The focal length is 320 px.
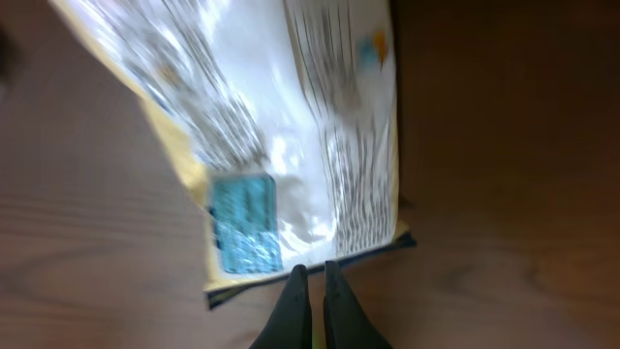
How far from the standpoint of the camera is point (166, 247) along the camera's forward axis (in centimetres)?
21.2

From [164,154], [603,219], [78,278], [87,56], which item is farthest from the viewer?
[603,219]

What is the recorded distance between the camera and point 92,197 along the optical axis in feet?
0.604

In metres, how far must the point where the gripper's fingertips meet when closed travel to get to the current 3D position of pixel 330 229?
0.100

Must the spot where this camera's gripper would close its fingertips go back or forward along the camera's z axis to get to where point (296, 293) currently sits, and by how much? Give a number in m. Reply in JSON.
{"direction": "back", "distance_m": 0.021}

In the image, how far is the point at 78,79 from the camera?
0.488 ft

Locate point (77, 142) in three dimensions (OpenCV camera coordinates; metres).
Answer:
(-0.122, -0.016, 0.165)

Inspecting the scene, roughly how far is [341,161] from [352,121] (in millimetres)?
23

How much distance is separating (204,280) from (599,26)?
0.942 feet

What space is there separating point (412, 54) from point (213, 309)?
23.4cm

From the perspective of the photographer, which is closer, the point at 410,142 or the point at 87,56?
the point at 87,56

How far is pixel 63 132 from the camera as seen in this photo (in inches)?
6.36

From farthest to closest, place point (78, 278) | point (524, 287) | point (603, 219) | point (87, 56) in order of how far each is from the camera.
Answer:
point (524, 287) → point (603, 219) → point (78, 278) → point (87, 56)

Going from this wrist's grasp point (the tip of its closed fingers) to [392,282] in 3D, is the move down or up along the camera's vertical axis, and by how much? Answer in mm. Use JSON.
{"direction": "down", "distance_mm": 56}

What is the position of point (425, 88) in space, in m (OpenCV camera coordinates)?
(0.065, -0.046, 0.172)

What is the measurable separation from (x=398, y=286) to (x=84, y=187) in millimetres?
239

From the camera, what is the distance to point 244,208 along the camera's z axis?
17.5cm

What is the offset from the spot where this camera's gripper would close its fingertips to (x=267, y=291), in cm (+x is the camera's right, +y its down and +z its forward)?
(-3.1, 5.9, 15.4)

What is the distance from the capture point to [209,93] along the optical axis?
0.507ft

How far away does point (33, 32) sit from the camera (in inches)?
5.36

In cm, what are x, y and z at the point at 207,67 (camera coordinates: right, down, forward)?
(-4.7, -5.0, 14.8)

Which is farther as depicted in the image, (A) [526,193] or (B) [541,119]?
(A) [526,193]

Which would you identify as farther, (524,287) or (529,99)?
(524,287)

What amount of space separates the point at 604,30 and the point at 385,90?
12.1 cm

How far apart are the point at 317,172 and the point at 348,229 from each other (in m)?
0.046

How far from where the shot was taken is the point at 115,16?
0.135m

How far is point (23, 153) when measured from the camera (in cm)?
16.5
